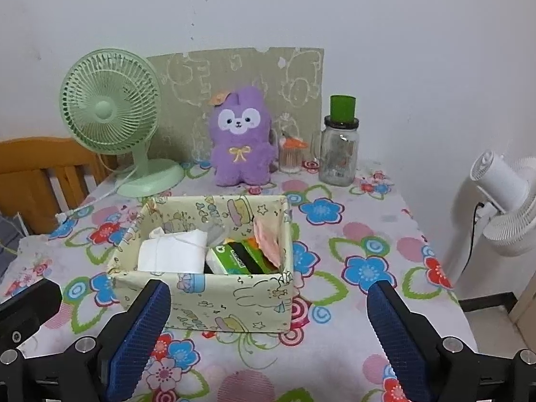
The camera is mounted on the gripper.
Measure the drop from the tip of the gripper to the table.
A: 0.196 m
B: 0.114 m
A
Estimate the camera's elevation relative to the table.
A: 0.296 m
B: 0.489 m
A
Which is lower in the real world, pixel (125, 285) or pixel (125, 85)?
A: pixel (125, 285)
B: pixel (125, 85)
A
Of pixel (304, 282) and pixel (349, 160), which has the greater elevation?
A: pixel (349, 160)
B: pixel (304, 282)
A
